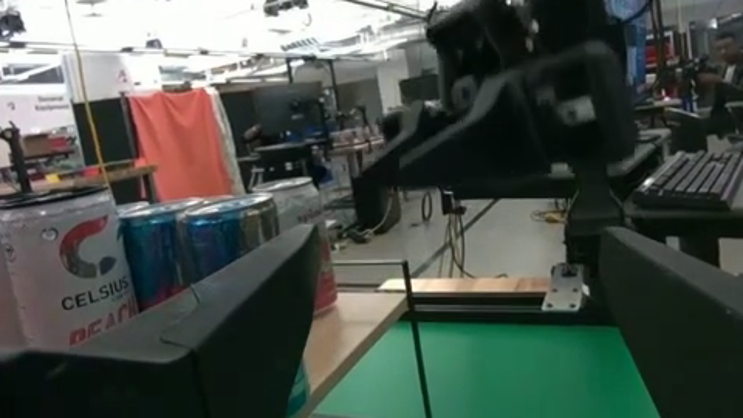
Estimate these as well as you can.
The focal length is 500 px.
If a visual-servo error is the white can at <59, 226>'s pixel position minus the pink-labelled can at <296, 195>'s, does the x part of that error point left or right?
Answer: left
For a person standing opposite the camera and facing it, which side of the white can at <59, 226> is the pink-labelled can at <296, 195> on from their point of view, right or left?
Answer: left
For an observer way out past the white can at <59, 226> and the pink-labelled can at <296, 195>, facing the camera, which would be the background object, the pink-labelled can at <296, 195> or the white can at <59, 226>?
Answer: the white can
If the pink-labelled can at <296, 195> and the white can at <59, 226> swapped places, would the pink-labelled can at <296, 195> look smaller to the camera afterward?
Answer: no
